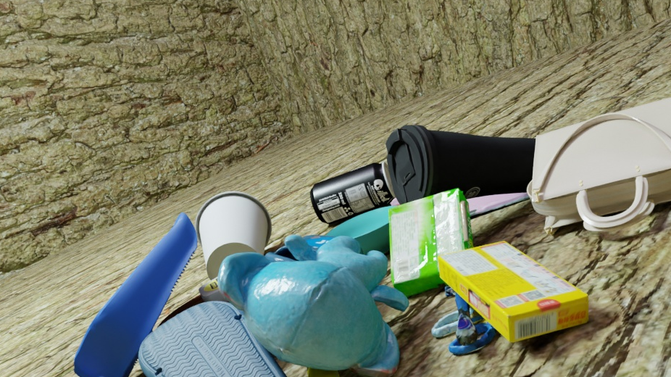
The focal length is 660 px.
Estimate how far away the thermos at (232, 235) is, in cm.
110.9
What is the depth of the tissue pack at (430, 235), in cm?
75.3
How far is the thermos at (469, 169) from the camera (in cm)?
86.7
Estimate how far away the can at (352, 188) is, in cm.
122.0
